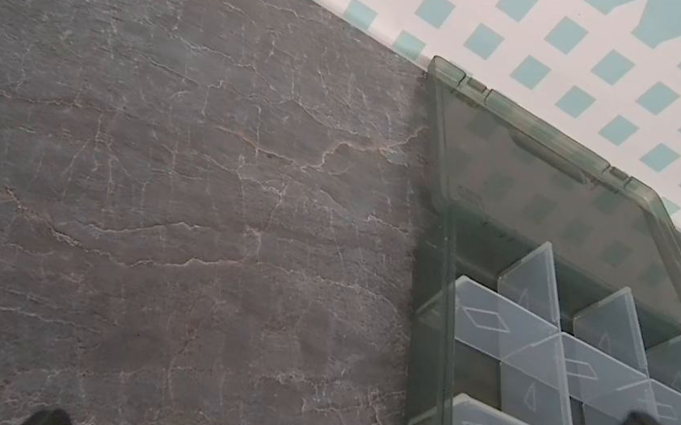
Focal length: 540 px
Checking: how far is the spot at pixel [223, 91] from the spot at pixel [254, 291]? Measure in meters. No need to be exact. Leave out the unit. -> 0.14
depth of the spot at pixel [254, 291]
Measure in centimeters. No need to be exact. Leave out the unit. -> 32
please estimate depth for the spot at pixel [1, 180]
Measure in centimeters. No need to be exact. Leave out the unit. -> 28
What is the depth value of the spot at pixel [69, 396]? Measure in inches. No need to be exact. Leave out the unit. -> 10
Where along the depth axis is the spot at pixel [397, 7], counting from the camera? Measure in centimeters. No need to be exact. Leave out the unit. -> 52
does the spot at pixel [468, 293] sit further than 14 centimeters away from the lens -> Yes
